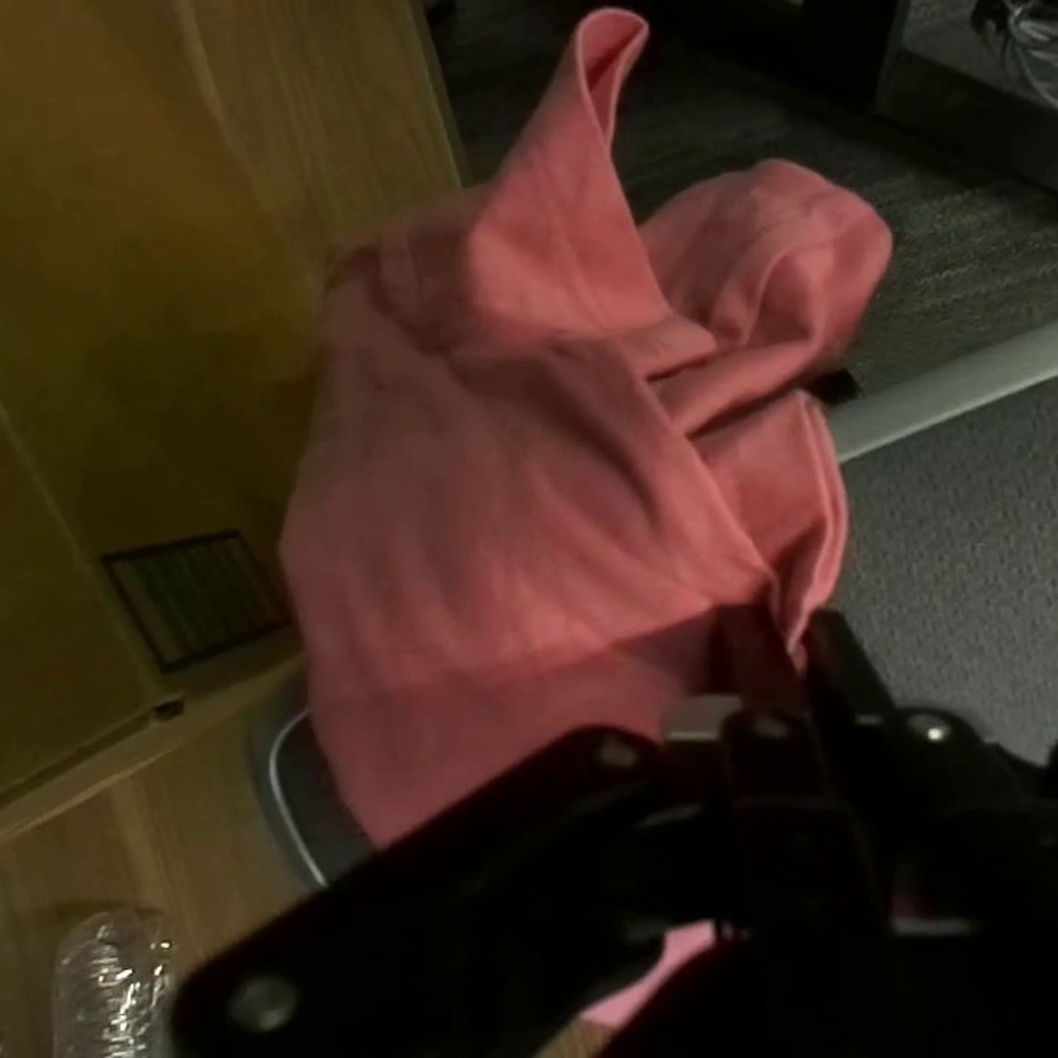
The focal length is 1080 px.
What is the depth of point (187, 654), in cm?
30.9
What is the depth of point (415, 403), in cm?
17.8
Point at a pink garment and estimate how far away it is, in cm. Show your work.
Location: (570, 487)
Opposite edges: (313, 706), (837, 188)
Apparent size = √((837 − 313)² + (706 − 188)²) = 737 px
Physical size ≈ 12.2 cm
Depth = focal length × physical size / apparent size = 1080 × 12.2 / 737 = 17.9 cm
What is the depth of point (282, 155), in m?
0.550
